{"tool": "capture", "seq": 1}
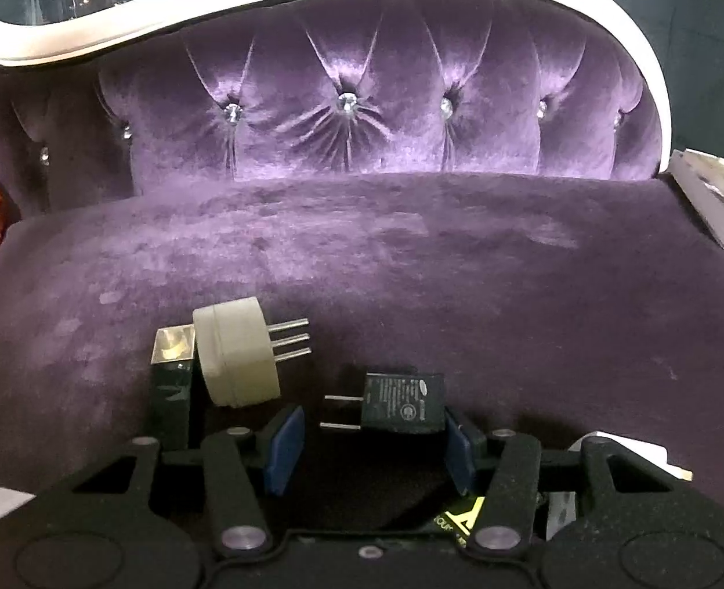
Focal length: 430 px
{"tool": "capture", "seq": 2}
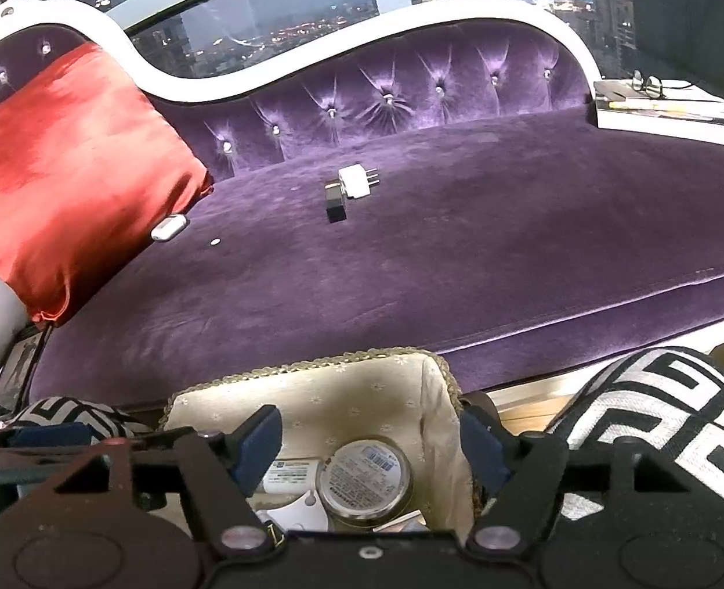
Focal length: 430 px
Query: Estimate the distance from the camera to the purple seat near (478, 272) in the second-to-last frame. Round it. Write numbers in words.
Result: twenty-four centimetres
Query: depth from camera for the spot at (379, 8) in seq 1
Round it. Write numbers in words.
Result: thirty centimetres
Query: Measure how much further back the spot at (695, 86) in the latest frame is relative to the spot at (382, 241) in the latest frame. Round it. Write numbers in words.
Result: ten centimetres
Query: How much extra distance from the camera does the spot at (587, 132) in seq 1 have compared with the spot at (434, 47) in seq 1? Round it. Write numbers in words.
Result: six centimetres
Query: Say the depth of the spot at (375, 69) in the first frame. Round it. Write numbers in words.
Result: thirty-two centimetres
